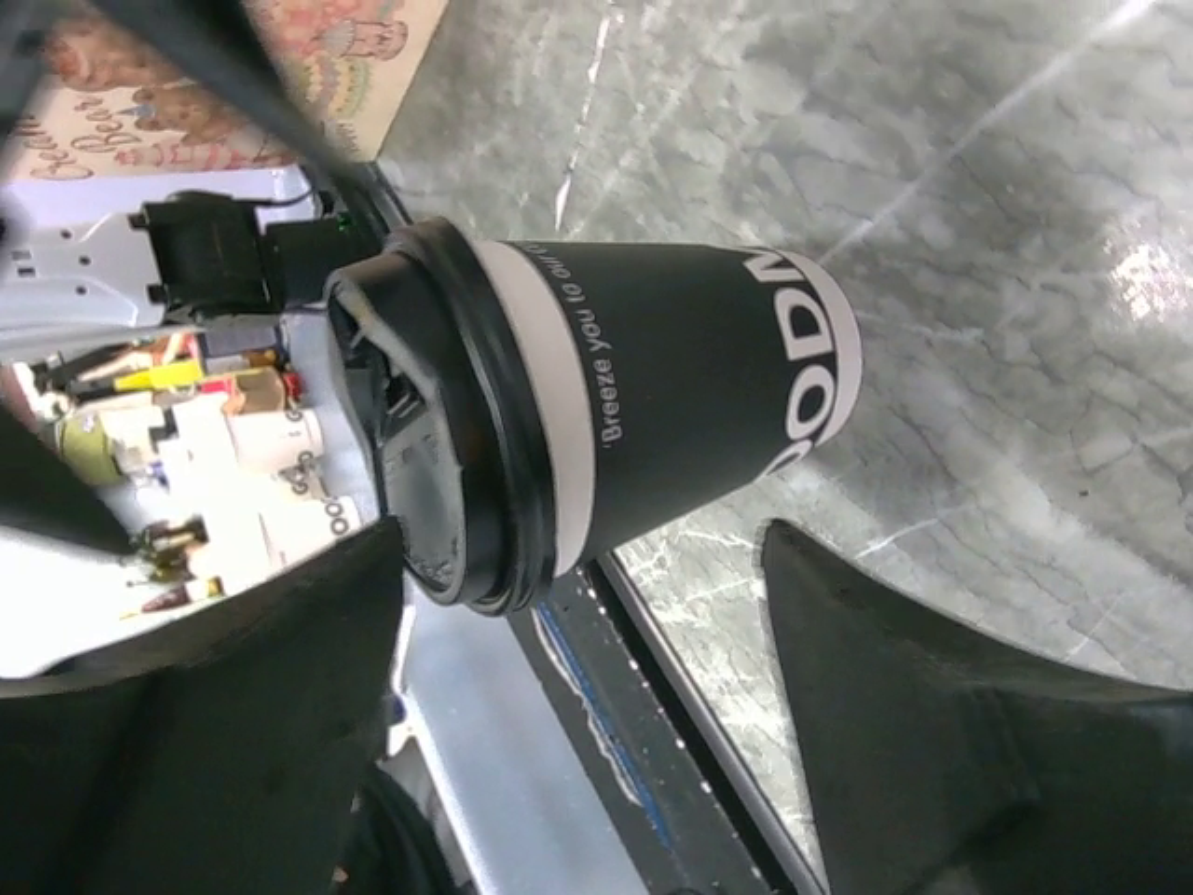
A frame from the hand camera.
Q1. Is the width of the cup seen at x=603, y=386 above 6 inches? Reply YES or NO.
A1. NO.

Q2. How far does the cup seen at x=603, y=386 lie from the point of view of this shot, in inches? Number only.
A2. 5.6

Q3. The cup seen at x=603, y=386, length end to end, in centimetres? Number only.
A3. 11.7

